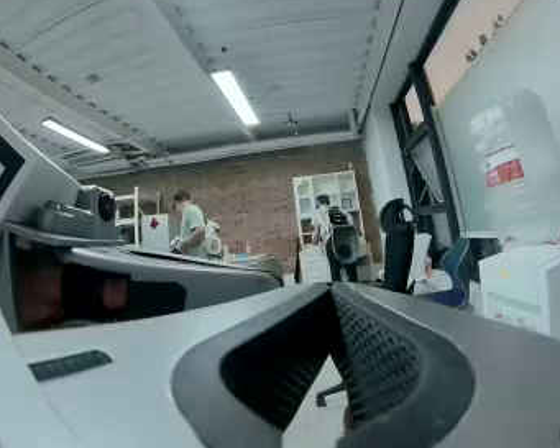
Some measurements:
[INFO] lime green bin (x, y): No lime green bin in this image
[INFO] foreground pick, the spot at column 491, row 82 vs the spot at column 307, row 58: The spot at column 491, row 82
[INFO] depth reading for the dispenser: 0.40 m
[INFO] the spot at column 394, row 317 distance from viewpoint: 0.08 m
